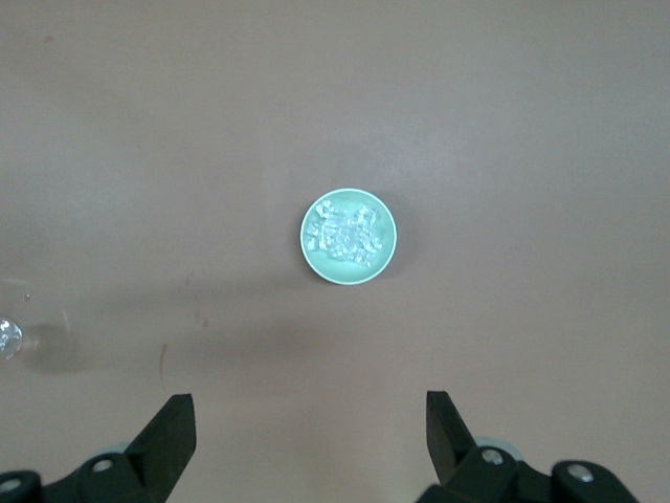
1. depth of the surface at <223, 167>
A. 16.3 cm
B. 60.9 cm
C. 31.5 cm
B
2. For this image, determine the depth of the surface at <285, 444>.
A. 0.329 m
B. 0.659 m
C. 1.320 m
B
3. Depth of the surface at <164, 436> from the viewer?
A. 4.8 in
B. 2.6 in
A
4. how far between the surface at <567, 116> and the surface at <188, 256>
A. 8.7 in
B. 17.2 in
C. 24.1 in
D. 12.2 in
C
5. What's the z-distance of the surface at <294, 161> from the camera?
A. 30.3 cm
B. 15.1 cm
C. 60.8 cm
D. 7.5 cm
C
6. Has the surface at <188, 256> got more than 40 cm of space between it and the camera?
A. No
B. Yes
B
